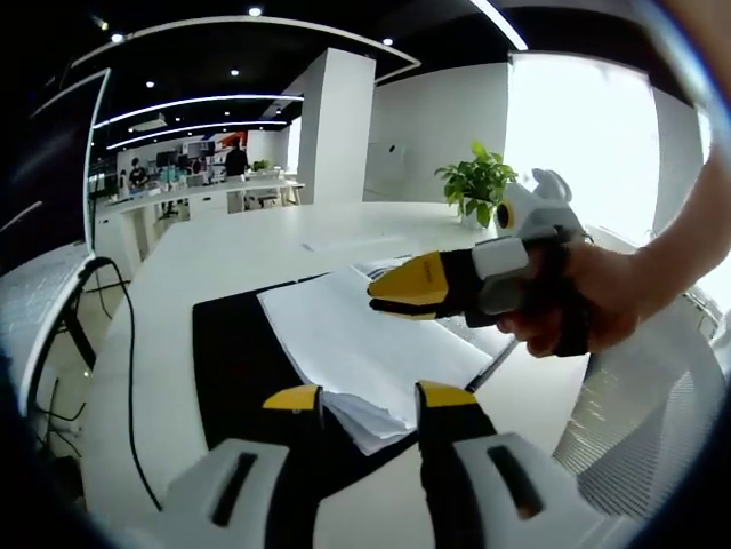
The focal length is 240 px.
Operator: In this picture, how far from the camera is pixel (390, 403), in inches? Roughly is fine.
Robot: 8 in
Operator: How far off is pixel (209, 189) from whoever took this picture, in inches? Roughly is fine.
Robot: 80 in
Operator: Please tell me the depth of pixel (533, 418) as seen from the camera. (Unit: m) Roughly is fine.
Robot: 0.17 m
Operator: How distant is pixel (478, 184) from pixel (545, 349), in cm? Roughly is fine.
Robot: 86 cm
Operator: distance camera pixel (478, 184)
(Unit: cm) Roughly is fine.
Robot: 83 cm
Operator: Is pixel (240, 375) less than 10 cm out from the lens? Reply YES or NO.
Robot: NO
